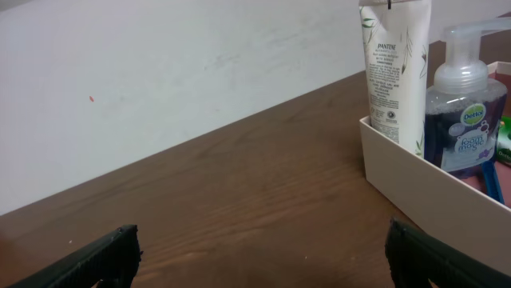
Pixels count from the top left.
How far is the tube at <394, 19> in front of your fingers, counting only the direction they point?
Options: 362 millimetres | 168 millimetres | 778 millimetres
168 millimetres
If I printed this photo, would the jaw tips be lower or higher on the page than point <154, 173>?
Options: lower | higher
lower
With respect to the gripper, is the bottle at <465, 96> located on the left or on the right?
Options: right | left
right
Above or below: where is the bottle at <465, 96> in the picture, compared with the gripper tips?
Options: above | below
above
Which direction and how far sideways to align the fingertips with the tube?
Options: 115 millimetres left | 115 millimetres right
115 millimetres right
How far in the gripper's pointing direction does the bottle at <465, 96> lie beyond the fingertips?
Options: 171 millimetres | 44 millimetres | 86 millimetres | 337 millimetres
171 millimetres
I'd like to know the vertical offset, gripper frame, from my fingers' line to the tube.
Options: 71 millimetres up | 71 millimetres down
71 millimetres up
